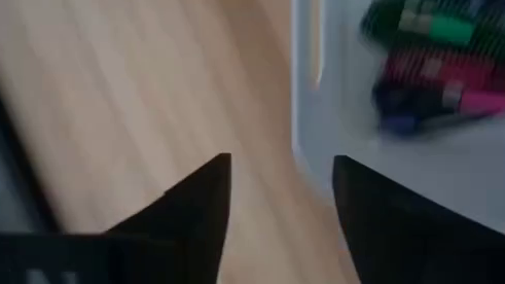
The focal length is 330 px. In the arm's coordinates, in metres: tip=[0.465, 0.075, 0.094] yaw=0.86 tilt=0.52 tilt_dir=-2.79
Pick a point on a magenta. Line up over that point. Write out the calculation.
Magenta: pixel (478, 95)
Going straight down, the gripper lands at: (347, 133)
Gap right in the image ≈ 0.061 m
Gap up in the image ≈ 0.023 m
Image right, in the arm's axes = (cos(yaw), sin(yaw)) = (cos(0.86), sin(0.86)) = (0.652, 0.758)
Image up, in the arm's axes = (-sin(yaw), cos(yaw)) = (-0.758, 0.652)
Move = gap right × image right + gap up × image up = 0.061 × (0.652, 0.758) + 0.023 × (-0.758, 0.652) = (0.022, 0.061) m
New position = tip + move = (0.465, 0.075) + (0.022, 0.061) = (0.487, 0.136) m
Distance to move = √(0.022² + 0.061²) = 0.065 m
Lined up before moving (within 0.02 m)? 0.065 ≥ 0.02, so no
